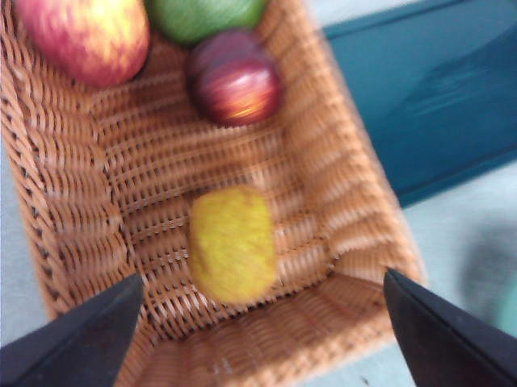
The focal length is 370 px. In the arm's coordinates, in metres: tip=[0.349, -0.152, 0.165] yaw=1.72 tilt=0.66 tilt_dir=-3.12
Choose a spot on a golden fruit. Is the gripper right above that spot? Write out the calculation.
Golden fruit: pixel (233, 243)
Spot straight below the gripper: (250, 291)
Offset right in the picture: about -0.011 m
Offset up in the picture: about 0.026 m
Picture right, in the arm's axes = (cos(yaw), sin(yaw)) = (cos(1.72), sin(1.72)) = (-0.149, 0.989)
Picture up, in the arm's axes = (-sin(yaw), cos(yaw)) = (-0.989, -0.149)
Move = offset right * picture right + offset up * picture up = -0.011 * (-0.149, 0.989) + 0.026 * (-0.989, -0.149) = (-0.024, -0.015) m
New position = tip + move = (0.349, -0.152) + (-0.024, -0.015) = (0.325, -0.167) m
Length of the move = sqrt((-0.024)^2 + (-0.015)^2) = 0.028 m
Lined up (within 0.02 m)? 0.028 >= 0.02, so no
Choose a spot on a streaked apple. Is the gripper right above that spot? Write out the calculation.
Streaked apple: pixel (80, 37)
Spot straight below the gripper: (250, 291)
Offset right in the picture: about -0.101 m
Offset up in the picture: about 0.141 m
Picture right, in the arm's axes = (cos(yaw), sin(yaw)) = (cos(1.72), sin(1.72)) = (-0.149, 0.989)
Picture up, in the arm's axes = (-sin(yaw), cos(yaw)) = (-0.989, -0.149)
Move = offset right * picture right + offset up * picture up = -0.101 * (-0.149, 0.989) + 0.141 * (-0.989, -0.149) = (-0.124, -0.121) m
New position = tip + move = (0.349, -0.152) + (-0.124, -0.121) = (0.225, -0.273) m
Length of the move = sqrt((-0.124)^2 + (-0.121)^2) = 0.173 m
Lined up (within 0.02 m)? 0.173 >= 0.02, so no
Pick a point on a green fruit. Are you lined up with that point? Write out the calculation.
Green fruit: pixel (203, 15)
Spot straight below the gripper: (250, 291)
Offset right in the picture: about -0.034 m
Offset up in the picture: about 0.174 m
Picture right, in the arm's axes = (cos(yaw), sin(yaw)) = (cos(1.72), sin(1.72)) = (-0.149, 0.989)
Picture up, in the arm's axes = (-sin(yaw), cos(yaw)) = (-0.989, -0.149)
Move = offset right * picture right + offset up * picture up = -0.034 * (-0.149, 0.989) + 0.174 * (-0.989, -0.149) = (-0.167, -0.060) m
New position = tip + move = (0.349, -0.152) + (-0.167, -0.060) = (0.182, -0.212) m
Length of the move = sqrt((-0.167)^2 + (-0.060)^2) = 0.177 m
Lined up (within 0.02 m)? 0.177 >= 0.02, so no
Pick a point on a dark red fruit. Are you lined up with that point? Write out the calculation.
Dark red fruit: pixel (234, 85)
Spot straight below the gripper: (250, 291)
Offset right in the picture: about -0.012 m
Offset up in the picture: about 0.123 m
Picture right, in the arm's axes = (cos(yaw), sin(yaw)) = (cos(1.72), sin(1.72)) = (-0.149, 0.989)
Picture up, in the arm's axes = (-sin(yaw), cos(yaw)) = (-0.989, -0.149)
Move = offset right * picture right + offset up * picture up = -0.012 * (-0.149, 0.989) + 0.123 * (-0.989, -0.149) = (-0.120, -0.030) m
New position = tip + move = (0.349, -0.152) + (-0.120, -0.030) = (0.229, -0.182) m
Length of the move = sqrt((-0.120)^2 + (-0.030)^2) = 0.124 m
Lined up (within 0.02 m)? 0.124 >= 0.02, so no
